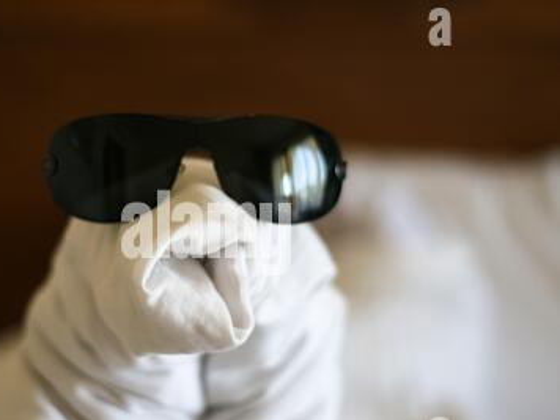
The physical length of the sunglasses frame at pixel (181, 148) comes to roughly 14.5 centimeters.
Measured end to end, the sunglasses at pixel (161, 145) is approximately 14.6 centimeters.
